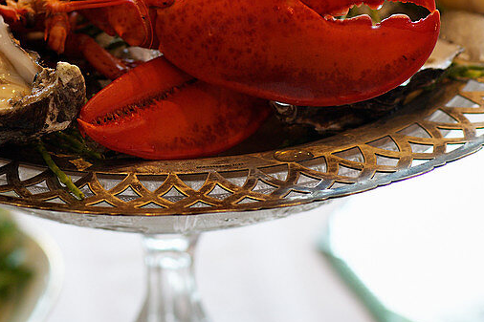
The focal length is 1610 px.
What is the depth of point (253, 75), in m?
0.637
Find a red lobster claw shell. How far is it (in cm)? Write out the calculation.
Location: (297, 31)
Opposite edges: (156, 27), (436, 37)
Size in pixels = √((436 − 156)² + (37 − 27)²) = 280 px
Real size ≈ 11.0 cm
Depth = focal length × real size ÷ size in pixels = 1610 × 11.0 ÷ 280 = 63.2 cm
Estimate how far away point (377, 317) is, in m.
0.916
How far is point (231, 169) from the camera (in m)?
0.622
